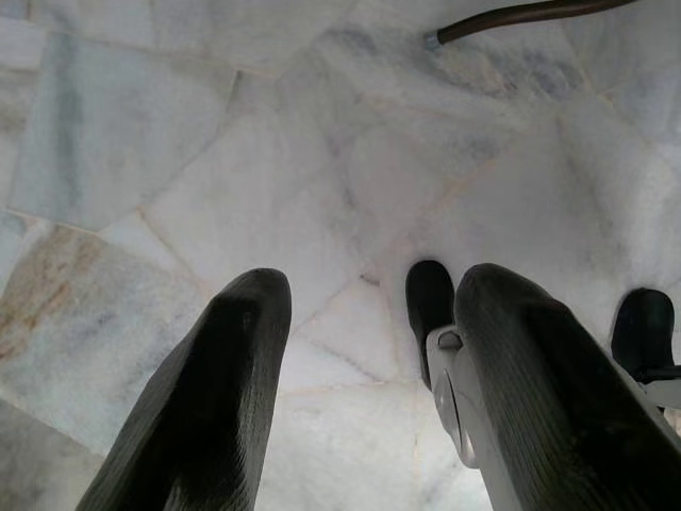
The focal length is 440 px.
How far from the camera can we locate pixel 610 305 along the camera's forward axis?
63.8 cm

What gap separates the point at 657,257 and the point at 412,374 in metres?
0.402

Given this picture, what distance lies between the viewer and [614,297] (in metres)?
0.638

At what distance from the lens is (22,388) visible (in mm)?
729

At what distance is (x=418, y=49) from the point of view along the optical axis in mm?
676

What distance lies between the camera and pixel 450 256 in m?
0.659

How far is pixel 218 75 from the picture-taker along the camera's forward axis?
71.1cm

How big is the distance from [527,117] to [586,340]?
67.3 cm

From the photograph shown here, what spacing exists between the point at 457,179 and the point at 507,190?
77 millimetres

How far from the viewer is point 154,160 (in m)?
0.716

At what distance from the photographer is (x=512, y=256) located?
0.651 meters

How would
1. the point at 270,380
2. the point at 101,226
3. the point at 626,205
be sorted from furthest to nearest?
the point at 101,226 → the point at 626,205 → the point at 270,380

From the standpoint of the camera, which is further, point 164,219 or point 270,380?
point 164,219

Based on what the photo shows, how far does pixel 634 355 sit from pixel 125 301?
31.12 inches

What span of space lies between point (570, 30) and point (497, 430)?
75.7 centimetres

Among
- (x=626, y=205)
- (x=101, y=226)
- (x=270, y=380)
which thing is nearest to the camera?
(x=270, y=380)

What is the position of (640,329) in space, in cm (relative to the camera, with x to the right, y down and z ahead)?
(42.9, 10.8, 61.9)

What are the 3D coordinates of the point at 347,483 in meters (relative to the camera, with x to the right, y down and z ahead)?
(0.006, 0.356, 0.667)

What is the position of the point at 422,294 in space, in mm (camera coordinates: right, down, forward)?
(116, 58, 632)

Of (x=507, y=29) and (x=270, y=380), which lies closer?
(x=270, y=380)

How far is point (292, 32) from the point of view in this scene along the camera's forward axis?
27.55 inches

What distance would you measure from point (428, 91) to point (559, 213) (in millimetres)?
274
